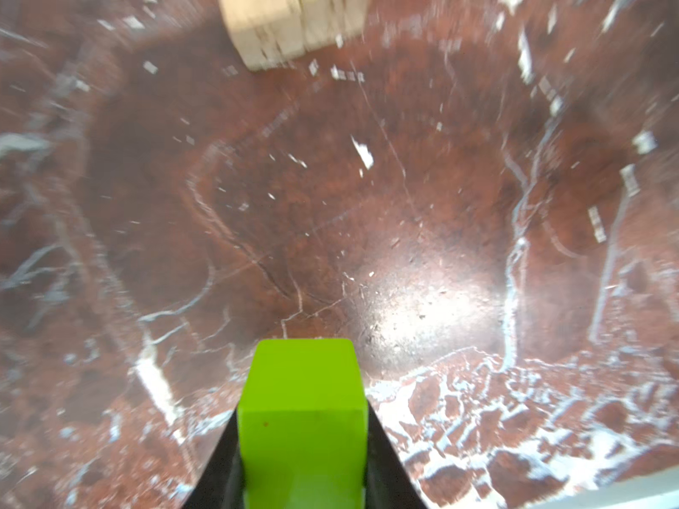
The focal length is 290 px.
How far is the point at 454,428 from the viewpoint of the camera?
14.7cm

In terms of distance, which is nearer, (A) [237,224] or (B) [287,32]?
(B) [287,32]

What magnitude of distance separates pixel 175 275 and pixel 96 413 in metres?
0.081

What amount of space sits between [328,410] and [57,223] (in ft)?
0.480

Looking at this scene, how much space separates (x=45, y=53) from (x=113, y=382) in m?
0.142

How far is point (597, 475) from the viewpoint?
0.510 feet

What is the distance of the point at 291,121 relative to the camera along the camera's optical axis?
0.122 meters

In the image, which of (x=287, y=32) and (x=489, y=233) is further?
(x=489, y=233)

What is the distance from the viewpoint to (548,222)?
0.136 metres

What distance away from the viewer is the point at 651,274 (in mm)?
143

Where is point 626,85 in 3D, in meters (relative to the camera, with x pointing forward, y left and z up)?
(0.131, -0.118, 0.066)

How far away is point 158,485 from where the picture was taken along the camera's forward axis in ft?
0.459

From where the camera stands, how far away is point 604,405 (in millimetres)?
151

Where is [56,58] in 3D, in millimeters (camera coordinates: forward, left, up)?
(110, 122, 79)

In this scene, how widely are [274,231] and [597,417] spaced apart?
0.578 ft

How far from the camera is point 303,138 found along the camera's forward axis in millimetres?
123

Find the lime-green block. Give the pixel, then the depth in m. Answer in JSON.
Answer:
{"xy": [301, 414], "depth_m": 0.063}
